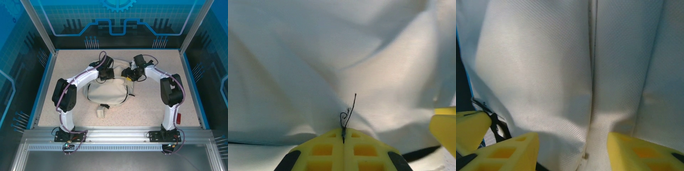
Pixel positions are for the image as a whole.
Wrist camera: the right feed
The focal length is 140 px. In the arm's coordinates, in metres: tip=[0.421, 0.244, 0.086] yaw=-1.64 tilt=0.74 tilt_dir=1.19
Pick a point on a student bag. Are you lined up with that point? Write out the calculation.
Student bag: pixel (534, 71)
Going straight down, the gripper lands at: (581, 132)
Error right in the picture ≈ -0.030 m
Error up in the picture ≈ 0.043 m
Picture right, in the arm's axes = (cos(yaw), sin(yaw)) = (cos(-1.64), sin(-1.64)) = (-0.069, -0.998)
Picture up, in the arm's axes = (-sin(yaw), cos(yaw)) = (0.998, -0.069)
Move = error right × picture right + error up × picture up = -0.030 × (-0.069, -0.998) + 0.043 × (0.998, -0.069) = (0.045, 0.027) m
New position = tip + move = (0.421, 0.244) + (0.045, 0.027) = (0.466, 0.271) m
Distance to move = √(0.045² + 0.027²) = 0.052 m
Lined up (within 0.02 m)? 0.052 ≥ 0.02, so no
